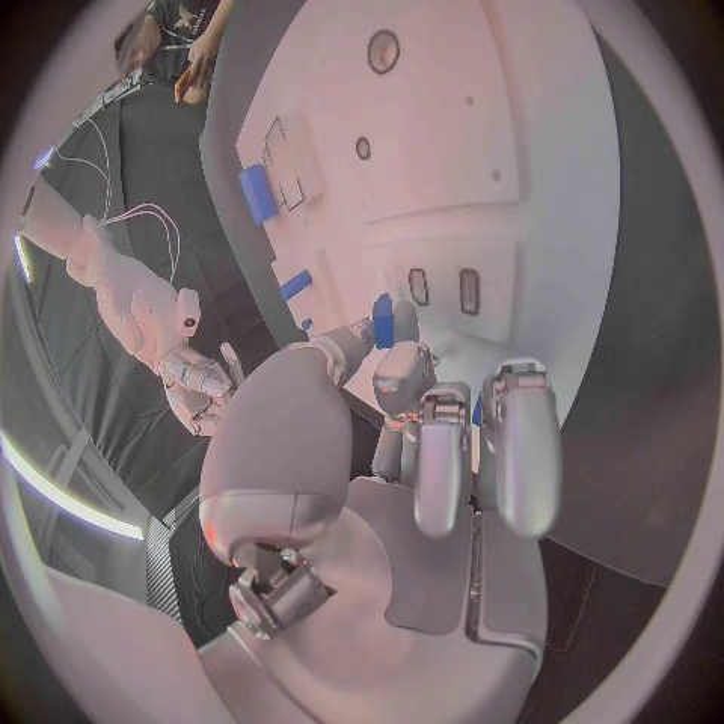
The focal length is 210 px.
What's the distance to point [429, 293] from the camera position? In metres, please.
0.133 metres
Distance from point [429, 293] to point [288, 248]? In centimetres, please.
20.8 centimetres
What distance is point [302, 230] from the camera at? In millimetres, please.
209 millimetres
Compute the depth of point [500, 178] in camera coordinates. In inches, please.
2.6 inches
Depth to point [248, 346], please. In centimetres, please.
108.3 centimetres
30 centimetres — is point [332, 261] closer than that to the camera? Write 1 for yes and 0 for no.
1
